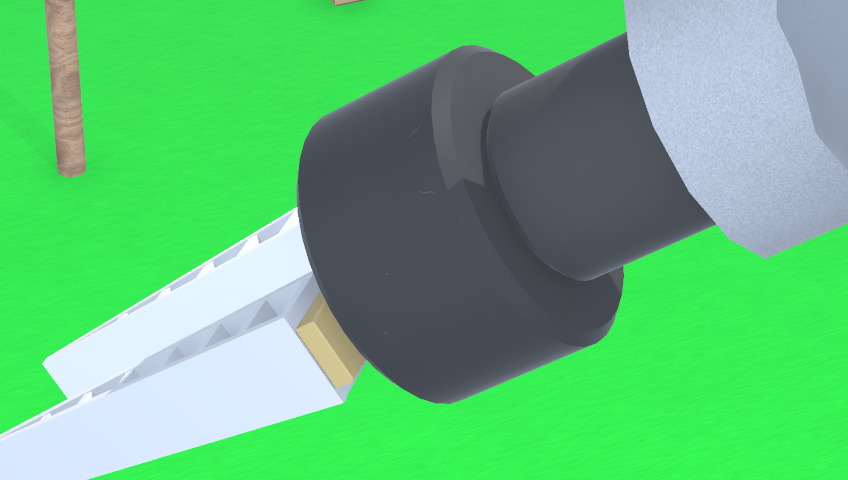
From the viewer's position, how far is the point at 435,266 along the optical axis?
587 millimetres

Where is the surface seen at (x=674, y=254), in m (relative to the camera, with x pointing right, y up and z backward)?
(0.233, -0.014, -2.284)

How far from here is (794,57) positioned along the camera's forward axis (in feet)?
1.771

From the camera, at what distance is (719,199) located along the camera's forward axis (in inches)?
22.07

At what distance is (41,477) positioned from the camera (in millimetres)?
669

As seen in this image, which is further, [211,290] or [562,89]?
[211,290]

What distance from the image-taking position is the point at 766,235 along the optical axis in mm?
570

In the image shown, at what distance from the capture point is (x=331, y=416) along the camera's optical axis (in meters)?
2.065

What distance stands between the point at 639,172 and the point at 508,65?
0.217ft

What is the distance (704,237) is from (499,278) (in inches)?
68.61

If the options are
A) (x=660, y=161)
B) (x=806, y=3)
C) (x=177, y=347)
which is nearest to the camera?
(x=806, y=3)

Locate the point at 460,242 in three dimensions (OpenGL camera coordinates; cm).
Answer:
(0.9, -0.1, -58.3)

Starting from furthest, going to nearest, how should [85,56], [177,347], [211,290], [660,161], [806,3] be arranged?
[85,56] → [211,290] → [177,347] → [660,161] → [806,3]

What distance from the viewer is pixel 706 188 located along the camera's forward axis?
0.559 m

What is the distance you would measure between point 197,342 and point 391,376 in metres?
0.058

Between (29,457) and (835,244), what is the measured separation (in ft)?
5.610

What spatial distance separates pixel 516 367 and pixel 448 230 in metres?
0.047

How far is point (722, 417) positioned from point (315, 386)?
1.496 meters

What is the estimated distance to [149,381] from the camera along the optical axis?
24.84 inches

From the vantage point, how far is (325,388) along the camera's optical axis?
60.6cm

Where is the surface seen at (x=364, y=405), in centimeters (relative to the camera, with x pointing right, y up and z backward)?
(-5.0, -14.0, -207.9)

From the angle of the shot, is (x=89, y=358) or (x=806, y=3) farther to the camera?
(x=89, y=358)

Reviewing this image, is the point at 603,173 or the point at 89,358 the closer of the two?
the point at 603,173
